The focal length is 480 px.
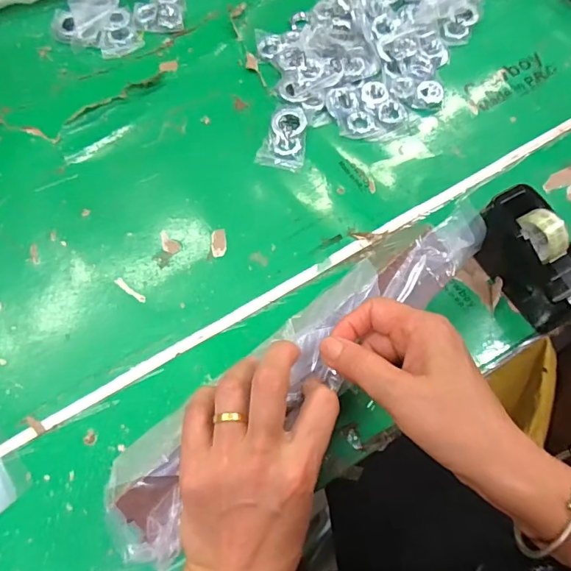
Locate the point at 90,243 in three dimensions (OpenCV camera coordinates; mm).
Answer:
(-183, -40, 451)

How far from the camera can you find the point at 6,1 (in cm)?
55.0

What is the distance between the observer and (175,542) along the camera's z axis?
29.0 centimetres

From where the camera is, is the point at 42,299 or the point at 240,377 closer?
the point at 240,377

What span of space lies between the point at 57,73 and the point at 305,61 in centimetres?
27.2

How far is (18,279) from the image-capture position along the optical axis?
438 millimetres

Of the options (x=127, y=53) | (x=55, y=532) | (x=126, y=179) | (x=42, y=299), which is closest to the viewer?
(x=55, y=532)

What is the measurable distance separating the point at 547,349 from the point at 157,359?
2.109 ft

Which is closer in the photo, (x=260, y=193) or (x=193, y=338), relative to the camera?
(x=193, y=338)

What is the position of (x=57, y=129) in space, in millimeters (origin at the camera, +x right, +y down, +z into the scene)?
(-238, -163, 499)

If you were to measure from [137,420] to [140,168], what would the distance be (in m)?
0.248

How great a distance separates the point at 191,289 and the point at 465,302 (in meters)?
0.244

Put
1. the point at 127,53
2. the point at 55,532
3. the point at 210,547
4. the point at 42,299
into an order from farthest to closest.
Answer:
1. the point at 127,53
2. the point at 42,299
3. the point at 55,532
4. the point at 210,547

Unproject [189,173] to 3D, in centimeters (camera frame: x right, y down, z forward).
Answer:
(-9.6, -11.2, 48.1)

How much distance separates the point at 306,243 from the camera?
44.9cm

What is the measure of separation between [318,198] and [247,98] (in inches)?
5.59

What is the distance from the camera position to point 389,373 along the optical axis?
284 millimetres

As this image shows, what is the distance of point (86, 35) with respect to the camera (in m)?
0.540

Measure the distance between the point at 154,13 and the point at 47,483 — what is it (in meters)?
0.500

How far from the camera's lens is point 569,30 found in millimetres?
542

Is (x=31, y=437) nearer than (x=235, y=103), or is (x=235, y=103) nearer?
(x=31, y=437)

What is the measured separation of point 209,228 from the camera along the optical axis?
45.7cm

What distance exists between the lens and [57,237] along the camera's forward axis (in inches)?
17.80
